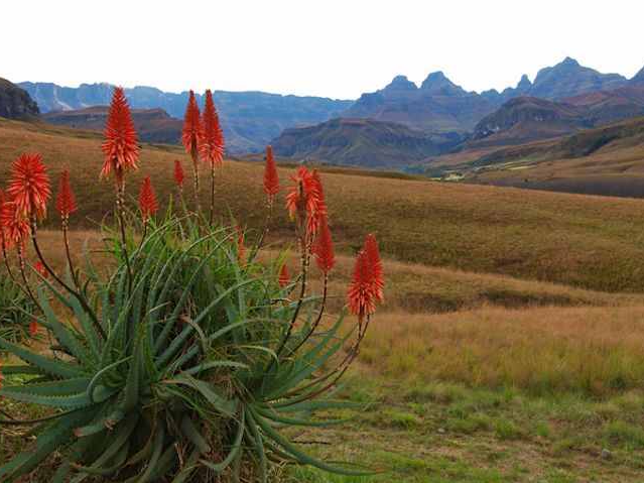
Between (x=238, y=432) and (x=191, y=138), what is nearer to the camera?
(x=238, y=432)

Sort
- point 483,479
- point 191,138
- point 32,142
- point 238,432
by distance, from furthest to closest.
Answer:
point 32,142, point 483,479, point 191,138, point 238,432

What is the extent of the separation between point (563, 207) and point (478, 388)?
121 feet

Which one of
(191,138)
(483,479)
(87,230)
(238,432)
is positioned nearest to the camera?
(238,432)

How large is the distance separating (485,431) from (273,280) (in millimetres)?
5104

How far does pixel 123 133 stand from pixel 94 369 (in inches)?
59.7

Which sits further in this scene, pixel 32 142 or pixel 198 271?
pixel 32 142

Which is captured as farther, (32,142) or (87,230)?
(32,142)

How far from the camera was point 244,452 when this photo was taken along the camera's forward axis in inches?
130

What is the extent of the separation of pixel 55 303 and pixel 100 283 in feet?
33.4

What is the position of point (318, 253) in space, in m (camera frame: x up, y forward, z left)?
(-0.08, 3.38, 0.02)

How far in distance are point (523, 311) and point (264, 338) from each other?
16.6m

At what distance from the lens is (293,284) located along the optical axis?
4081 mm

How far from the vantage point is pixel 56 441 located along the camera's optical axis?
2.87 metres

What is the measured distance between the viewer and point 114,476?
2960 millimetres

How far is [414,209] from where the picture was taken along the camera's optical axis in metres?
38.8

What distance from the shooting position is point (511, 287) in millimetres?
23288

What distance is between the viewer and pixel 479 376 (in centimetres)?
935

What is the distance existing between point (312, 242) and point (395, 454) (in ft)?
12.0

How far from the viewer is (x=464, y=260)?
29933mm

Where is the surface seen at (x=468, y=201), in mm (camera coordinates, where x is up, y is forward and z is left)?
(3447, 41484, -12492)

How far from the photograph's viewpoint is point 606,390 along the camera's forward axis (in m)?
8.80

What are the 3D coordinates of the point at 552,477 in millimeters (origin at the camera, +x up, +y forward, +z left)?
(-2822, 5797, -2762)
